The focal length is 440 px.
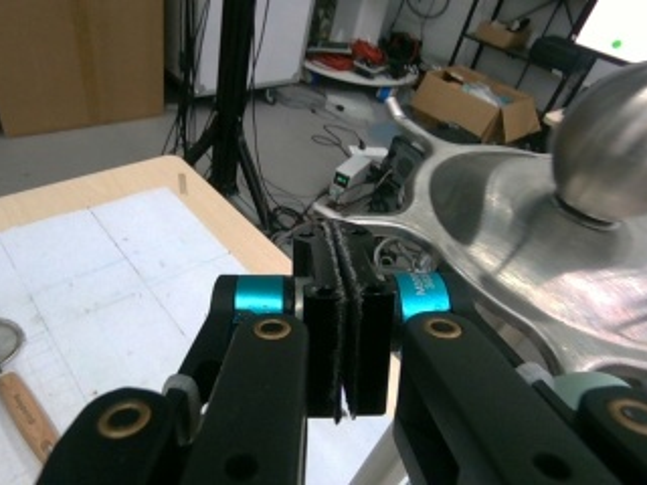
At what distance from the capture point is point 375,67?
112.46 inches

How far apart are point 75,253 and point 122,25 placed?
1.64 m

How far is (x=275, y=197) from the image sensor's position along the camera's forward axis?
6.221 feet

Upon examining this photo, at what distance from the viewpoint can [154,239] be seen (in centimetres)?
63.2

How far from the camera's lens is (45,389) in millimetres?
433

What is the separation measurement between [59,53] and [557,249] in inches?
83.02

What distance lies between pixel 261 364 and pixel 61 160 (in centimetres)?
200.9

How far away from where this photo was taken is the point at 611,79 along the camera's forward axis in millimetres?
105

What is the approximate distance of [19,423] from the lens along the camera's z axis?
388mm

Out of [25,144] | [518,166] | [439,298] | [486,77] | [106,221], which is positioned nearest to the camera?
[439,298]

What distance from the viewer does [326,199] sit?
1957 mm

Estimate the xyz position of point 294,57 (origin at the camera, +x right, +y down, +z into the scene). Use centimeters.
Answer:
(-17.9, -110.7, 261.6)

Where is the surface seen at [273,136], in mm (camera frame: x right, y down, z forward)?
(-265, -559, 2301)

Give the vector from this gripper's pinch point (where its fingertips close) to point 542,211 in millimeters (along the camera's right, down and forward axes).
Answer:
(57, -14, 4)

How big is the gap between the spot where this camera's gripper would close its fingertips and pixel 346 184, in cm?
177.6

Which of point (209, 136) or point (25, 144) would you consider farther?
point (25, 144)

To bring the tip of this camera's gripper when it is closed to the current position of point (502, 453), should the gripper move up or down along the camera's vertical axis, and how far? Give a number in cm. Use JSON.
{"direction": "down", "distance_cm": 1.7}

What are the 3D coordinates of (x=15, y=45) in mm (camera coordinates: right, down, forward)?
(-1193, -765, 1585)

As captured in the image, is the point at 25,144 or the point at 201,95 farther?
the point at 201,95

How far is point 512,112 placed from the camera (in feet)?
8.12

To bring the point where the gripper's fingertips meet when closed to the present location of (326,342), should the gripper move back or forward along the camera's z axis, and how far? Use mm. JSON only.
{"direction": "back", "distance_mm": 30}

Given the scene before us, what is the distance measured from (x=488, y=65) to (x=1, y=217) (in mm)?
3111

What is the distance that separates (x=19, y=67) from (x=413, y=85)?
2.35 metres

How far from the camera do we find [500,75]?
3003 mm

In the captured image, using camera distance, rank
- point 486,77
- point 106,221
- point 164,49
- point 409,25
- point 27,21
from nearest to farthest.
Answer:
point 106,221
point 27,21
point 164,49
point 486,77
point 409,25

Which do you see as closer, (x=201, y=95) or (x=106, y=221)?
(x=106, y=221)

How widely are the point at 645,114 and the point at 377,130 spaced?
258.8 centimetres
